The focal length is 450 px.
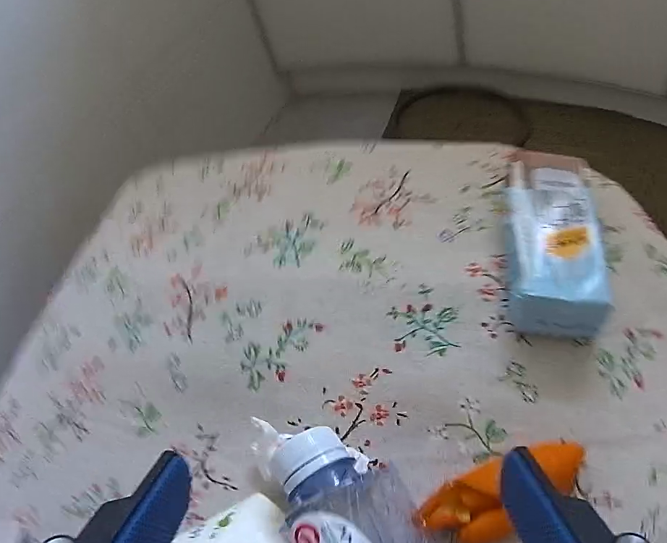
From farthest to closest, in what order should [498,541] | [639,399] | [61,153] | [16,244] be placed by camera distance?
[61,153], [16,244], [639,399], [498,541]

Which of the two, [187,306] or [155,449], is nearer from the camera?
[155,449]

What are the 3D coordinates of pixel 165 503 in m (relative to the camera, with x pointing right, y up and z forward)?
(-0.040, -0.053, 0.089)

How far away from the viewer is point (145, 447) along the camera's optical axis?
0.238 meters

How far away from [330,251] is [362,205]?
1.72 inches

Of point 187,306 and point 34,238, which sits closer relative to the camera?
point 187,306

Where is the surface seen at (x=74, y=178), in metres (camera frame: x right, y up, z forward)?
(-0.338, 0.134, 0.509)

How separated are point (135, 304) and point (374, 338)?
180mm

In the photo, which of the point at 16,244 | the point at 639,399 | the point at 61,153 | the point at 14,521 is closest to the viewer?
the point at 639,399

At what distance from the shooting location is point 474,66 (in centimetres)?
75.5

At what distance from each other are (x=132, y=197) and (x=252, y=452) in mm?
300

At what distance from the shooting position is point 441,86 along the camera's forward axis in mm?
835

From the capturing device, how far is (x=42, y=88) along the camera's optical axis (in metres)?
0.436

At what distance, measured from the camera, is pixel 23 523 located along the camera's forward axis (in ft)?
0.728

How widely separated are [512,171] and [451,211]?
0.049m

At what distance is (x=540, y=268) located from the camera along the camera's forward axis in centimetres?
21.4

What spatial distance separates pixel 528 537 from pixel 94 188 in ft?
2.032

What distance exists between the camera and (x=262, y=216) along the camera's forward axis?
12.51 inches

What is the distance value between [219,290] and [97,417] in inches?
4.78

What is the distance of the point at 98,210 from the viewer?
55.5cm

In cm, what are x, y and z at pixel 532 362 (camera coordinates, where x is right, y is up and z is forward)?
(10.4, -4.5, 21.4)

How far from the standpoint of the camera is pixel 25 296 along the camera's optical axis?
0.455 meters
